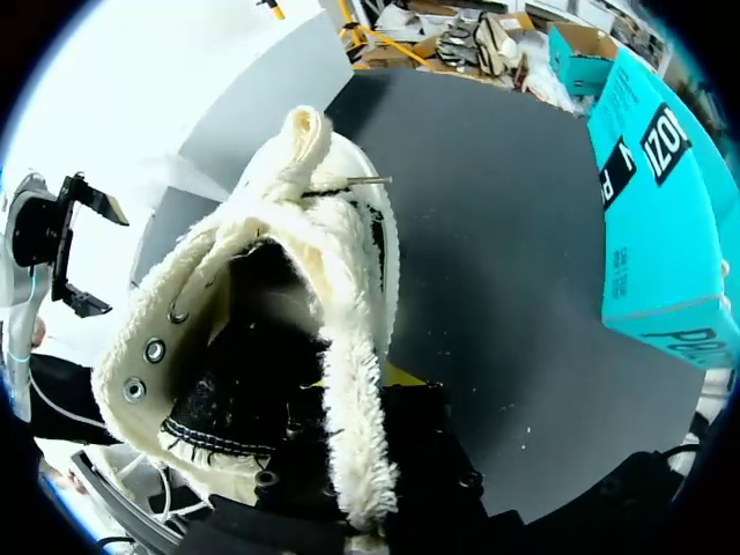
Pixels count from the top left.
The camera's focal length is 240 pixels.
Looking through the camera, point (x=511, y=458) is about 6.1in away.
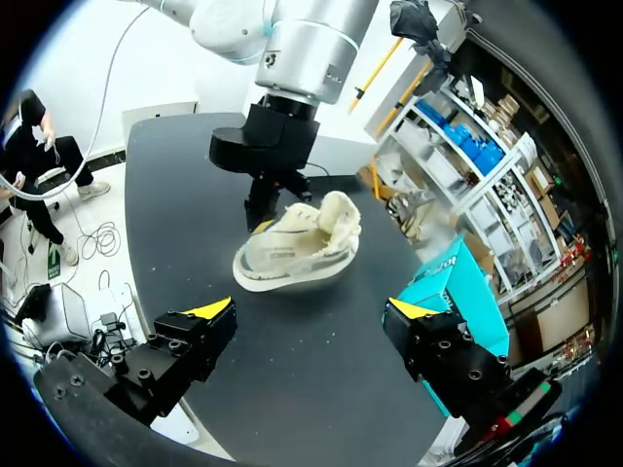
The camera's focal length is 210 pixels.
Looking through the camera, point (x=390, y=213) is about 73.7in away.
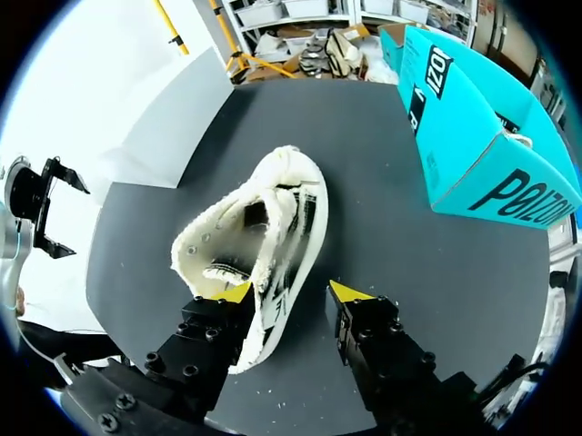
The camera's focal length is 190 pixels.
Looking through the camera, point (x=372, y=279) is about 7.6in away.
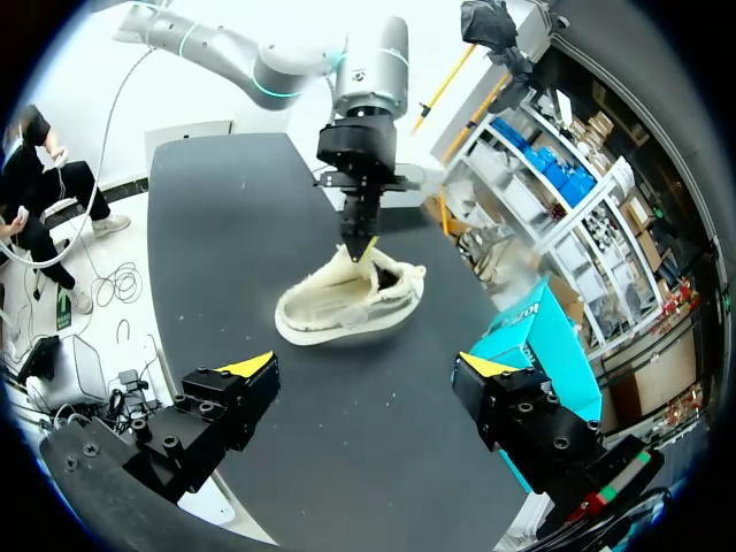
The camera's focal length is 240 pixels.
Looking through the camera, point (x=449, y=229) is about 85.9in away.
